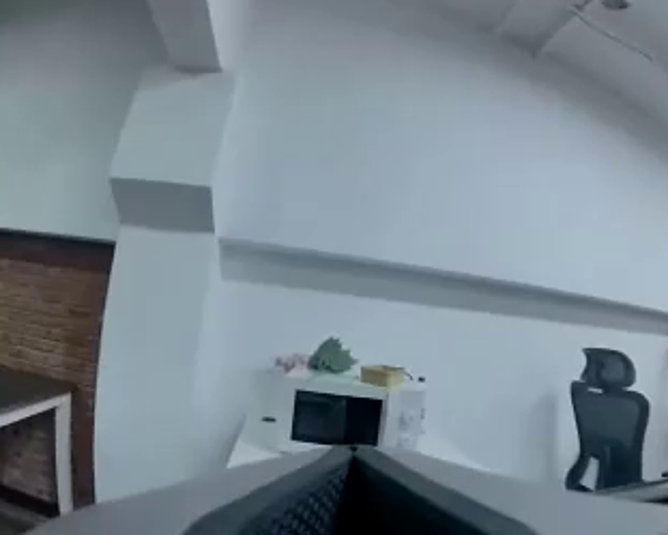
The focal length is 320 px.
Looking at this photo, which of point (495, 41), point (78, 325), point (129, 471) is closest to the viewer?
point (129, 471)

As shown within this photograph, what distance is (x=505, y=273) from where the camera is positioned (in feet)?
4.684

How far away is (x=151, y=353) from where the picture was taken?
1145mm

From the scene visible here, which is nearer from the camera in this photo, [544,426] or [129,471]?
[129,471]

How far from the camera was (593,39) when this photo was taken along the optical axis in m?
1.520

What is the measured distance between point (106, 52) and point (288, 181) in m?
1.350

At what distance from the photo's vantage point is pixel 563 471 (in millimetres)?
1462

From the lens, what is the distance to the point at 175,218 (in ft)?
3.985

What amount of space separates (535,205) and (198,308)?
1.688 m

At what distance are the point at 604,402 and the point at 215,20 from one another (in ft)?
7.584

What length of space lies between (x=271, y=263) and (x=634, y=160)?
255.2cm

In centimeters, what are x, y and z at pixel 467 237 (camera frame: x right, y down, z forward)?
(61.4, -14.5, 143.2)

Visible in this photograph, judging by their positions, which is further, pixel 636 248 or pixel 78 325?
pixel 636 248

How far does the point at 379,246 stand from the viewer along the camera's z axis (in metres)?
1.365

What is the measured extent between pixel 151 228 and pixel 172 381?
61.5cm

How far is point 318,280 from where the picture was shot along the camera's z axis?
57.41 inches

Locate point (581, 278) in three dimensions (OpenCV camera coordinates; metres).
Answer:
(1.339, 0.039, 1.497)

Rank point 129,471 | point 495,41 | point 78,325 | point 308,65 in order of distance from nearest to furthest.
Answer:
point 129,471 → point 78,325 → point 308,65 → point 495,41

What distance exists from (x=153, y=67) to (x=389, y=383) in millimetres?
1569

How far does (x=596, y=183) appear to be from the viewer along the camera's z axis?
1.636 m

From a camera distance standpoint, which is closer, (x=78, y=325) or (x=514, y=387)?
(x=78, y=325)

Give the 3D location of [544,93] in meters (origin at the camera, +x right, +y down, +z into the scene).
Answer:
(1.305, -1.121, 1.702)

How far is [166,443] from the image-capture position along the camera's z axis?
42.92 inches
